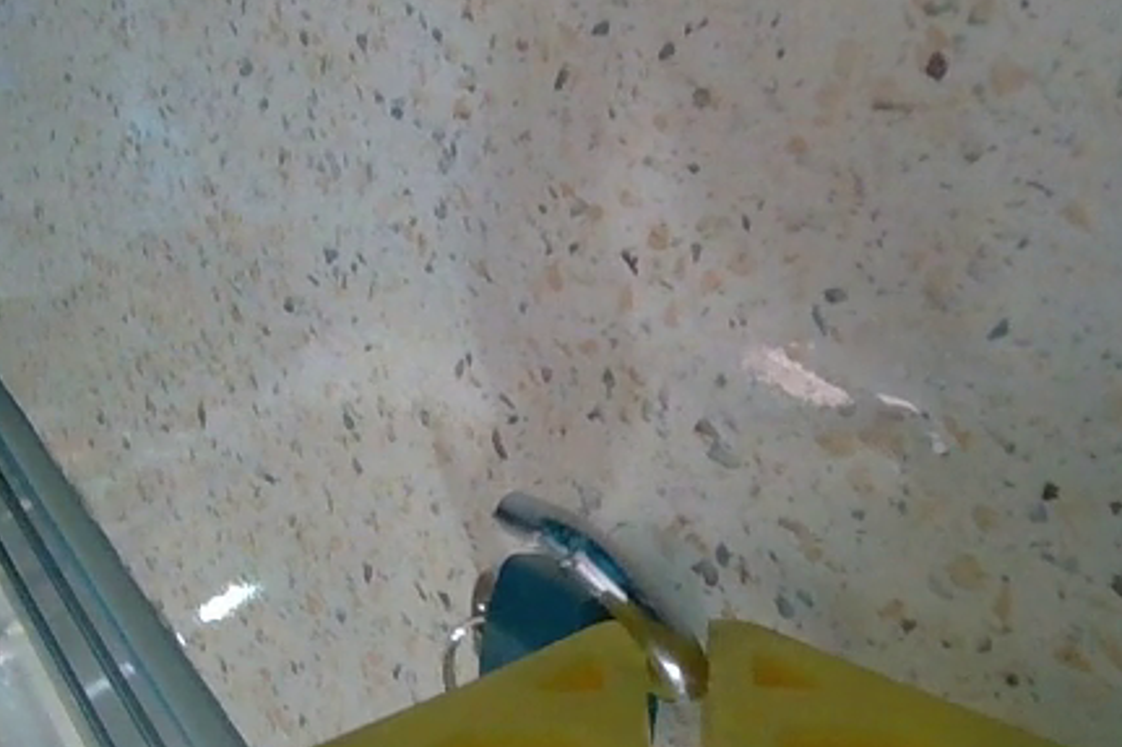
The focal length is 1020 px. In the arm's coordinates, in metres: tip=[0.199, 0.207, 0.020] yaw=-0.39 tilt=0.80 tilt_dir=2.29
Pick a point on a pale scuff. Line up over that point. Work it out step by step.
Pale scuff: at (803, 378)
Going straight down, the gripper lands at: (773, 622)
Gap right in the picture: about 0.004 m
Gap up in the picture: about 0.025 m
Picture right, in the arm's axes = (cos(yaw), sin(yaw)) = (cos(-0.39), sin(-0.39)) = (0.925, -0.380)
Picture up, in the arm's axes = (-sin(yaw), cos(yaw)) = (0.380, 0.925)
Move = gap right * picture right + gap up * picture up = 0.004 * (0.925, -0.380) + 0.025 * (0.380, 0.925) = (0.013, 0.022) m
Target = tip + move = (0.199, 0.207) + (0.013, 0.022) = (0.212, 0.229) m
Length of the move = sqrt(0.013^2 + 0.022^2) = 0.026 m
Lined up before moving (within 0.02 m)? 0.026 >= 0.02, so no
